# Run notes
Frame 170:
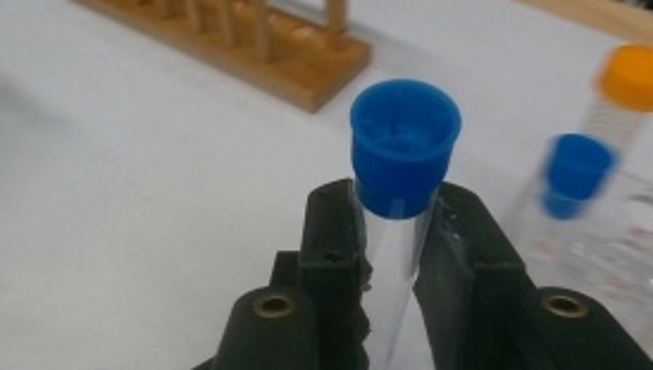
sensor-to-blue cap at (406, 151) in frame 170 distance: 2.8 inches
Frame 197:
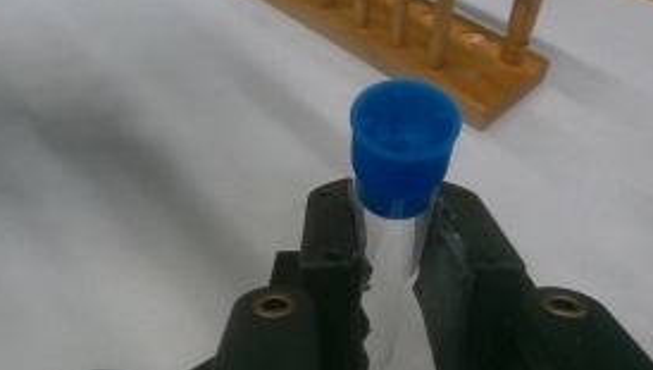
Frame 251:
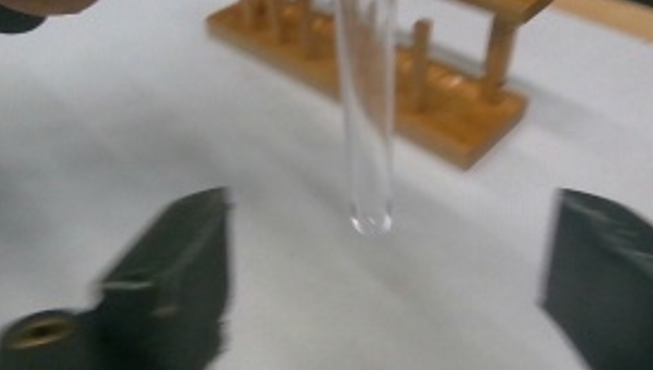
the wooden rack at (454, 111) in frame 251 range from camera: 12.2 inches
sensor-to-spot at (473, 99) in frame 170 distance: 13.1 inches
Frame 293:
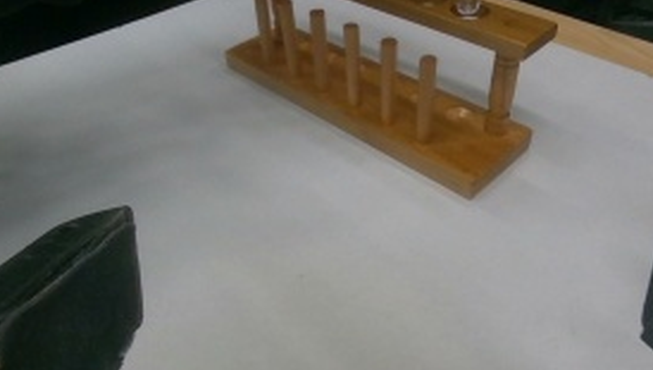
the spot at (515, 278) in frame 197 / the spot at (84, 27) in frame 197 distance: 14.3 inches
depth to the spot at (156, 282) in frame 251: 2.7 inches
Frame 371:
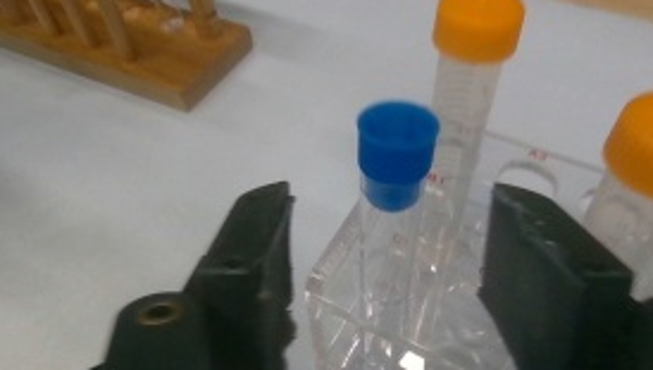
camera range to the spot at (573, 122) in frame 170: 12.5 inches
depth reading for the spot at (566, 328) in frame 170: 2.5 inches
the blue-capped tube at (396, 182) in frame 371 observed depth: 4.1 inches
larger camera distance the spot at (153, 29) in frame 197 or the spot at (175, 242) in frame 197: the spot at (153, 29) in frame 197
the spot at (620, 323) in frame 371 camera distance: 2.7 inches
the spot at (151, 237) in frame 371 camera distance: 9.1 inches
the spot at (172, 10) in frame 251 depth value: 17.8 inches
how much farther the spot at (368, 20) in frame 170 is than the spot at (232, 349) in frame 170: 13.2 inches
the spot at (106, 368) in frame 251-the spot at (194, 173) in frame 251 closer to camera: the spot at (106, 368) in frame 251
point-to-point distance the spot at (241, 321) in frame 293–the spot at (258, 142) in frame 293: 5.7 inches
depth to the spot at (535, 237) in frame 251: 10.2 inches
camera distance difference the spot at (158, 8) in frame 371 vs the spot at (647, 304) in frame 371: 9.8 inches
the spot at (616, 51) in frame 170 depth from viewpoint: 6.1 inches
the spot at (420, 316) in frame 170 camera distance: 8.9 inches
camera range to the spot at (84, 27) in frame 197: 14.1 inches
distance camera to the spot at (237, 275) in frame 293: 10.7 inches
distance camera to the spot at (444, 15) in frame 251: 16.8 inches
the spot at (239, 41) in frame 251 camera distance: 15.4 inches
